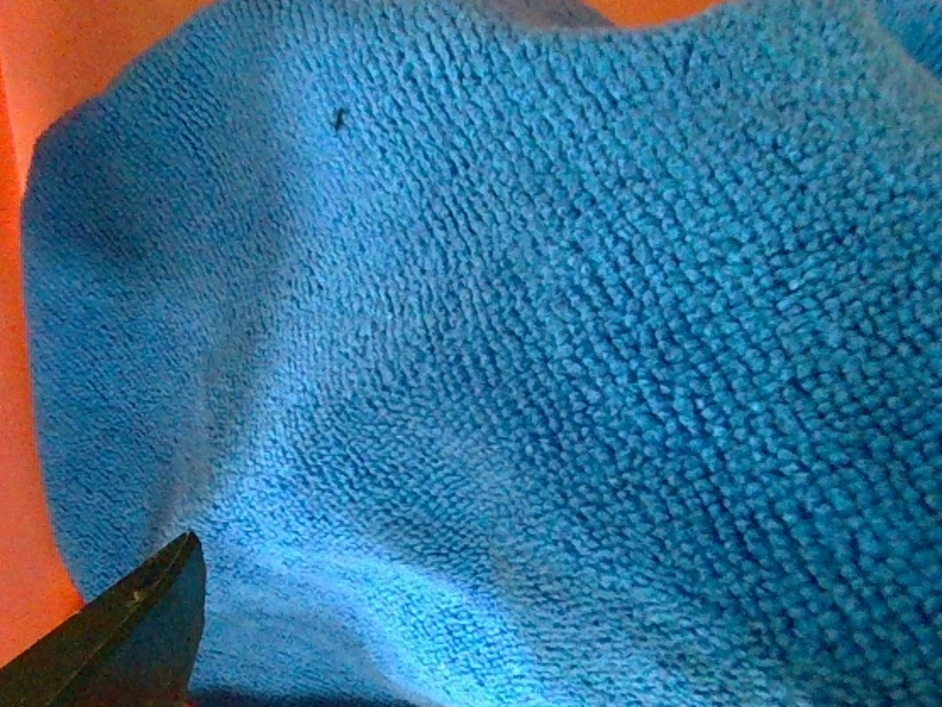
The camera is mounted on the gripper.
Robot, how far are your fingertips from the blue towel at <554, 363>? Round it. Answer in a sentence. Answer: Right now, the blue towel at <554, 363> is 4 centimeters from the gripper tips.
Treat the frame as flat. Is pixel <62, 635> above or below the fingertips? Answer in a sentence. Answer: In the frame, pixel <62, 635> is below the fingertips.
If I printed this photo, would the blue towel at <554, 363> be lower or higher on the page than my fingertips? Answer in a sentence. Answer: The blue towel at <554, 363> is higher in the photo.
